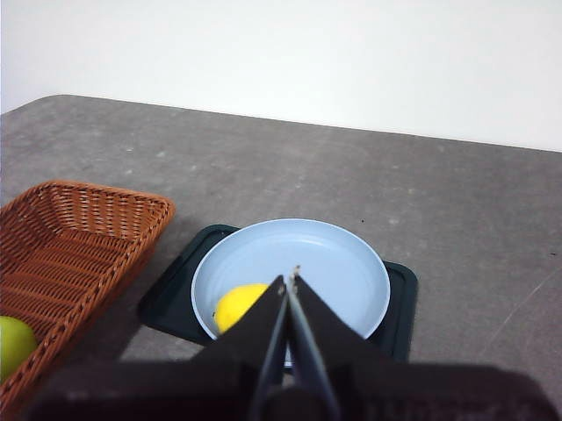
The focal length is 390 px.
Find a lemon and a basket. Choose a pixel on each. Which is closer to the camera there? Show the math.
Lemon: pixel (237, 302), depth ≈ 34.7 cm
Basket: pixel (76, 240), depth ≈ 49.1 cm
Depths: 34.7 < 49.1
Closer to the camera: lemon
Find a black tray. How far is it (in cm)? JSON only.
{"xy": [164, 309], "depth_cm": 40.6}
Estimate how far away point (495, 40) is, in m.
0.624
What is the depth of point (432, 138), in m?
0.736
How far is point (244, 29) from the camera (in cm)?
73.7
